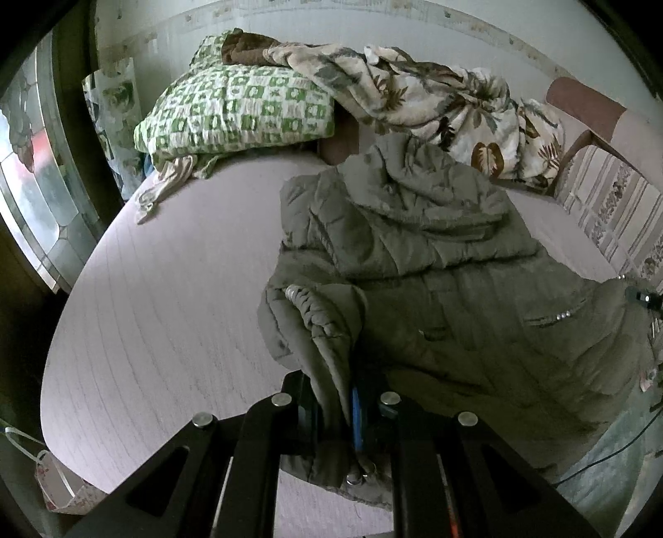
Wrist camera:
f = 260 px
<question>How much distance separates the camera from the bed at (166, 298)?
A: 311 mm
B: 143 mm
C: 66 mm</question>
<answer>A</answer>
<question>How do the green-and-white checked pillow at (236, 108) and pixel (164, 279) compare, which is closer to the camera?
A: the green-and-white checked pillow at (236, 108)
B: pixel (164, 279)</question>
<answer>B</answer>
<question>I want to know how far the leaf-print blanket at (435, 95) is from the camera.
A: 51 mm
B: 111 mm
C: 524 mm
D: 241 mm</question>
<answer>C</answer>
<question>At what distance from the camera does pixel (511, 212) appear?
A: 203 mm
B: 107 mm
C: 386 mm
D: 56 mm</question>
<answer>C</answer>
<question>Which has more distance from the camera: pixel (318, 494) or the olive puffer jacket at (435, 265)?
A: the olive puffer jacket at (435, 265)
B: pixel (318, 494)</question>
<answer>A</answer>
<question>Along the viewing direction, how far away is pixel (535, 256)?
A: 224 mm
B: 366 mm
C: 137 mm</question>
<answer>B</answer>
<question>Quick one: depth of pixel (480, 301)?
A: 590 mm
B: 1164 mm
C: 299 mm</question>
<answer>C</answer>
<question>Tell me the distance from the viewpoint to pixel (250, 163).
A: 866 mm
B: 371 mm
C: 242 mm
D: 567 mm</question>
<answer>D</answer>
